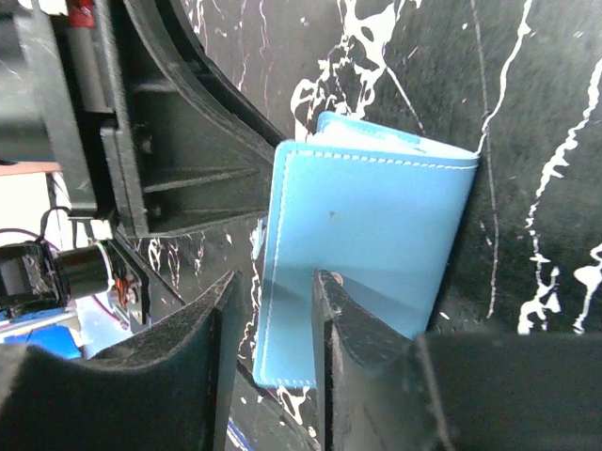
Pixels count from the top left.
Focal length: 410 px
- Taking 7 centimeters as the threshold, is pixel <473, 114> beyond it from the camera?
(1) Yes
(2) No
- (1)
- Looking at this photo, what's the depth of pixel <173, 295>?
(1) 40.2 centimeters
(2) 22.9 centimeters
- (1)
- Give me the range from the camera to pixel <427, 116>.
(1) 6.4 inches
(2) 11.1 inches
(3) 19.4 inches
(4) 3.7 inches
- (1)
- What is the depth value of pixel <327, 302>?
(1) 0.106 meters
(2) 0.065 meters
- (1)
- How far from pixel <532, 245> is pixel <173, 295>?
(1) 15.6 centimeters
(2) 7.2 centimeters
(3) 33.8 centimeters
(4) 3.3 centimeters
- (3)
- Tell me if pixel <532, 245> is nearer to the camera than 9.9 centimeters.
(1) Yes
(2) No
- (2)
